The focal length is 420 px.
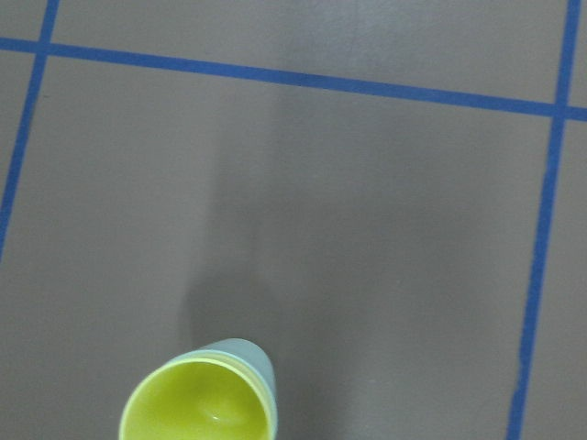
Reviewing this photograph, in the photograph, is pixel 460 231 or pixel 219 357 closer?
pixel 219 357

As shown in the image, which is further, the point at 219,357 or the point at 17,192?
the point at 17,192

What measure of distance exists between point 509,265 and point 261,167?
7.70 inches

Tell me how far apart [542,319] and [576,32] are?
8.49 inches

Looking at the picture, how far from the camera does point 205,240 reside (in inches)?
12.59

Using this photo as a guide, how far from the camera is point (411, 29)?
32.3 centimetres

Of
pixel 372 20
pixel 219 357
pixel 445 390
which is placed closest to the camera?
pixel 219 357

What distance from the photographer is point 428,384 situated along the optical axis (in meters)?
0.304

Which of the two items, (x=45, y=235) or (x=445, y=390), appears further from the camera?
(x=45, y=235)

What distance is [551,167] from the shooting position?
1.018ft

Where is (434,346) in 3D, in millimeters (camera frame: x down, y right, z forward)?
(92, 102, 306)

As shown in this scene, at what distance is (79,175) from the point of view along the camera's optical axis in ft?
1.078

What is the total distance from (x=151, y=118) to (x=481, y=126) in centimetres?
25.0

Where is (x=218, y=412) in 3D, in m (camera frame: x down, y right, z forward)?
(0.132, -0.051, 0.288)

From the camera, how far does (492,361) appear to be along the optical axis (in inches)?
11.94

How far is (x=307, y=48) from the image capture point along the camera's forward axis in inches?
12.84

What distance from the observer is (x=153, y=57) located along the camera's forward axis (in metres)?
0.333

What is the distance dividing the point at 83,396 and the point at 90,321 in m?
0.056

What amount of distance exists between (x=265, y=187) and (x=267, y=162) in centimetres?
1.9

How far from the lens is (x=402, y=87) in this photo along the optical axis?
0.320m

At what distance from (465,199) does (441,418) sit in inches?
6.26

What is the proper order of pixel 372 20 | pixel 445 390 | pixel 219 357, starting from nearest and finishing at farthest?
pixel 219 357, pixel 445 390, pixel 372 20

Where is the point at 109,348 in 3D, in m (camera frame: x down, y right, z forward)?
(0.098, -0.138, 0.318)
